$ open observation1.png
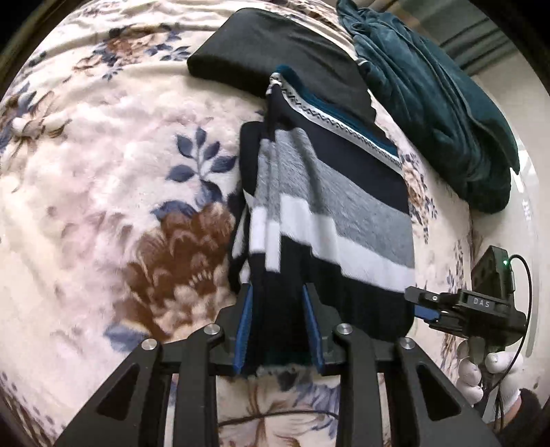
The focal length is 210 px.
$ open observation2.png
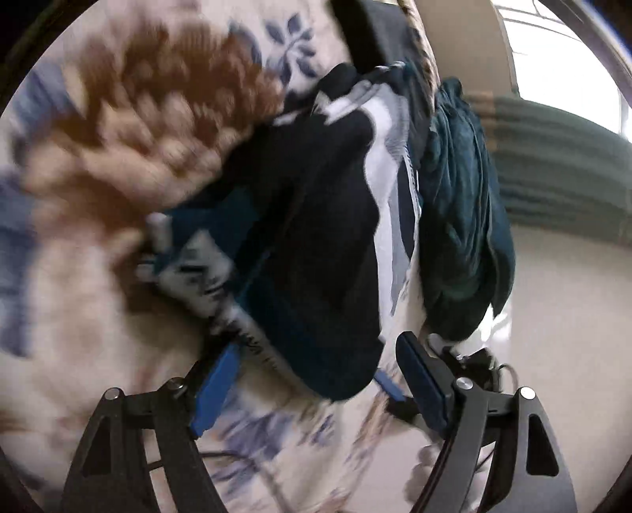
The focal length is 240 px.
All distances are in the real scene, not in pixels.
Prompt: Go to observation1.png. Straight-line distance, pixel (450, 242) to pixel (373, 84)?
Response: Approximately 0.455 m

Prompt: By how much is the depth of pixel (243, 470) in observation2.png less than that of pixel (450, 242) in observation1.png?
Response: 0.299 m

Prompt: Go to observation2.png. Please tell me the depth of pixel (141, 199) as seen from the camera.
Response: Approximately 0.068 m

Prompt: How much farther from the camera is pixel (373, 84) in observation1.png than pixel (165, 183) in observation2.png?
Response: 0.305 m

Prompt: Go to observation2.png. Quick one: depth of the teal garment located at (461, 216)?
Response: Approximately 0.505 m

